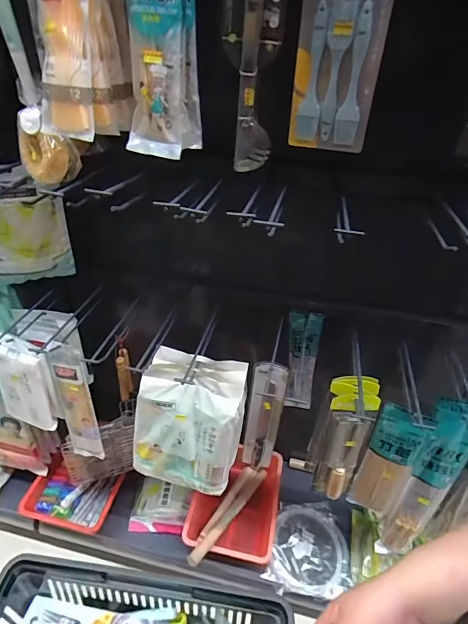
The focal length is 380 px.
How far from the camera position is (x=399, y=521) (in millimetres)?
949

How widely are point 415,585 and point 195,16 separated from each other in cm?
69.7

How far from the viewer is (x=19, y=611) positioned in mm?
680

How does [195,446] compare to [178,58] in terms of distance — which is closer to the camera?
[178,58]

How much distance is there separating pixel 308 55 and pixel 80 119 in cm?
30.7

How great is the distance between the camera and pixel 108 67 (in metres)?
0.49

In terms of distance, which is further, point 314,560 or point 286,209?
point 314,560

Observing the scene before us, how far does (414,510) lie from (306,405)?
375 mm

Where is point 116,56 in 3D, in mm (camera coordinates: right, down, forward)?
(-160, -347, 498)

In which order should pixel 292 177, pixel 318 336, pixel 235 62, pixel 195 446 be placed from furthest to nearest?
1. pixel 318 336
2. pixel 195 446
3. pixel 292 177
4. pixel 235 62

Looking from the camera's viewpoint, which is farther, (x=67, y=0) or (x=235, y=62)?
(x=235, y=62)

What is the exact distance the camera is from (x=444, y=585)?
39.5cm

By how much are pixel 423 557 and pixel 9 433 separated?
3.706 ft

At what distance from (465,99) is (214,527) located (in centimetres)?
122.7

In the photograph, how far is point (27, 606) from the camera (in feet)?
2.26

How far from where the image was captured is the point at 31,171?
1.910 ft

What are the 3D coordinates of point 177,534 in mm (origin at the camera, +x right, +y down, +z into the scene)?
(-178, 694, 1248)

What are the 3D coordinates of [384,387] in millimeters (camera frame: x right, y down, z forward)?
(535, 264, 1373)

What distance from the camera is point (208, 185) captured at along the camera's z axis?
2.827 feet

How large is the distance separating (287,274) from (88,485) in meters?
0.94

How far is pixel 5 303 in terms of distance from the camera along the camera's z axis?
92.4 cm

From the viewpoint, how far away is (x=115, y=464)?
1.15 m

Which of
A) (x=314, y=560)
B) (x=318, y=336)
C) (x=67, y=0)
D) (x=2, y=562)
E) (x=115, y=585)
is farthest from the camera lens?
(x=2, y=562)
